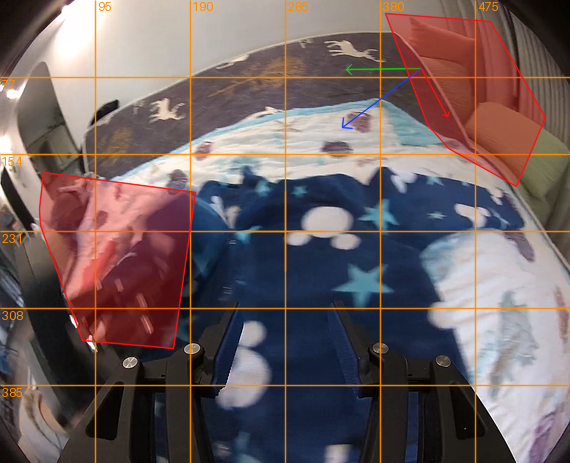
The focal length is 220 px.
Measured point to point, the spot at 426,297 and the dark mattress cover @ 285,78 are 945 mm apart.
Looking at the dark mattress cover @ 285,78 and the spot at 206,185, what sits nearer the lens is the spot at 206,185.
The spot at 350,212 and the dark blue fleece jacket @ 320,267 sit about 97 mm from each other.
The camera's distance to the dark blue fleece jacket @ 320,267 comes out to 243 mm.
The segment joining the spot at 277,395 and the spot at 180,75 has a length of 1390 mm.
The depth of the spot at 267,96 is 729 mm.
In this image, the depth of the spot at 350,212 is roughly 288 mm.
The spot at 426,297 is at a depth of 178 mm.
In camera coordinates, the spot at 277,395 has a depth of 154 mm.
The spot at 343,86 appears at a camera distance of 669 mm.
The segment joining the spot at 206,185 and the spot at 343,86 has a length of 699 mm.
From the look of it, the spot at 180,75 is 816 mm from the camera.
